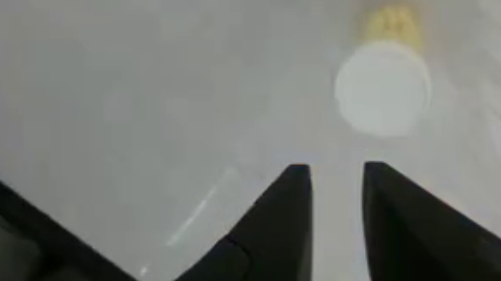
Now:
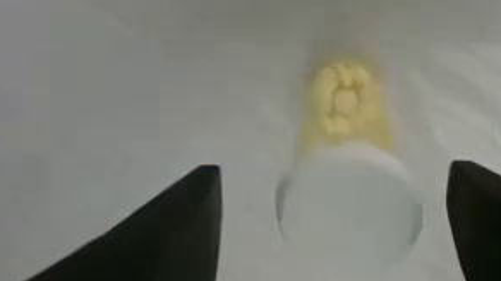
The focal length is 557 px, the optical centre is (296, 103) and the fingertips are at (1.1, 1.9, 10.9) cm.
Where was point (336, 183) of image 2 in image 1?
[379, 70]
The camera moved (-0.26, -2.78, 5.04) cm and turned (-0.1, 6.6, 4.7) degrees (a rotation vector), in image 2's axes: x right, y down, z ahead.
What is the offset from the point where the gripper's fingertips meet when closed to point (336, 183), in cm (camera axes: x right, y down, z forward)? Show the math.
In image 1: (379, 70)
Lens distortion: small
With the camera's turn undone = (379, 70) rotated by (0.1, -6.6, -4.7) degrees = (311, 65)
Disparity in y = 65 − 183 = -118 px
Pixels from centre = 65 − 103 = -38 px
Depth = (focal length × move down − pixels from centre × move ahead) ÷ disparity = (557 × (-2.78) − (-38) × 5.04) ÷ (-118) = (-1548.46 − (-191.52)) ÷ (-118) = -1356.94 ÷ (-118) = 11.5 cm
Right of the camera = (x − centre x) × depth ÷ focal length = (336 − 296) × 11.5 ÷ 557 = 0.8 cm
Down from the camera = (y − centre y) × depth ÷ focal length = (183 − 103) × 11.5 ÷ 557 = 1.7 cm
From the fingertips = (right, down, depth) − fingertips = (0.8, 1.7, 11.5) − (1.1, 1.9, 10.9) = (-0.3, -0.2, 0.6) cm
Is that point where the fingertips would close? maybe
